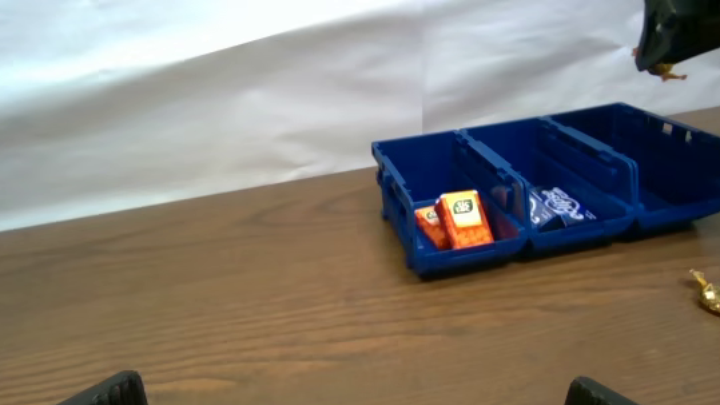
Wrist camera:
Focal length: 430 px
> is the orange box at [460, 211] thinner than 3 in across
Write 1 for yes and 0 for no.
1
> Please report the distance between the lens and the orange box at [460, 211].
16 in
> Tell me the distance from the viewpoint to the gold candy at [719, 301].
13 in
